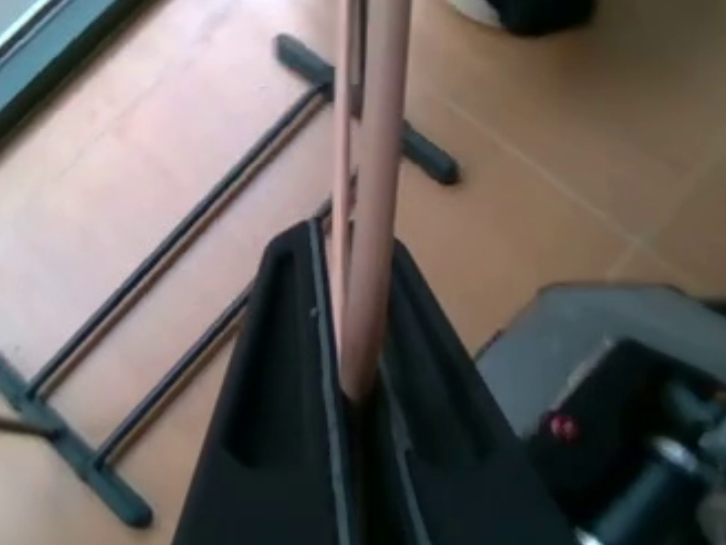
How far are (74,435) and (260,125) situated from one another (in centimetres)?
62.3

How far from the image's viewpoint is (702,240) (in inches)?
47.75

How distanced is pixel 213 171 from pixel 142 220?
0.15 m

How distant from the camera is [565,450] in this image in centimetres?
92.5

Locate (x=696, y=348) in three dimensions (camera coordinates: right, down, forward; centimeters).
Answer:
(40.0, 9.3, 92.3)

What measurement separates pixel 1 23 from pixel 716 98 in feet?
4.13

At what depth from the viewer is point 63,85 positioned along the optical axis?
1314 millimetres

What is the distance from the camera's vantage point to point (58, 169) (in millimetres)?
1265

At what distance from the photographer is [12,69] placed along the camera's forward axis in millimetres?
1278

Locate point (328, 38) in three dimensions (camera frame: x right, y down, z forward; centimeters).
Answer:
(-6.9, -43.2, 133.6)

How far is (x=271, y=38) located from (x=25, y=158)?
50.8 cm

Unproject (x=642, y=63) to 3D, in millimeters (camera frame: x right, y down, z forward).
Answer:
(472, -359, 1295)

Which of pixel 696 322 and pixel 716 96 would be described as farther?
pixel 716 96

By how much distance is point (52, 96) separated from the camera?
1.31 metres

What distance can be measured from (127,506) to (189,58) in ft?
2.64

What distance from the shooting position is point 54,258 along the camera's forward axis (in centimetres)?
121.7

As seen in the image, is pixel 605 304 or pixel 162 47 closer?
pixel 605 304

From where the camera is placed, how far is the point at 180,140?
128.0 centimetres

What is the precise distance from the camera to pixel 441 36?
1310mm

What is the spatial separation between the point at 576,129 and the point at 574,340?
46.2 cm
